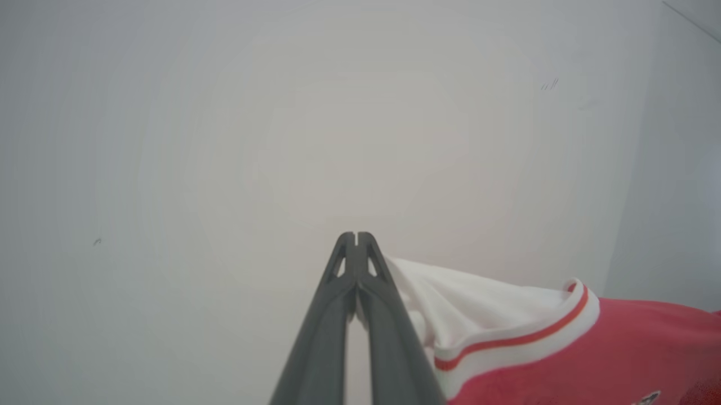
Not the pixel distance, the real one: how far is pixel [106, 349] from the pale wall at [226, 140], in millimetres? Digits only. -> 330
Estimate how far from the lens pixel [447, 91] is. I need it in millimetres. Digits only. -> 432
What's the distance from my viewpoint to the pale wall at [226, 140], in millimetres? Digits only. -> 379
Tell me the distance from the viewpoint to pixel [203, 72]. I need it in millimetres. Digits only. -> 365
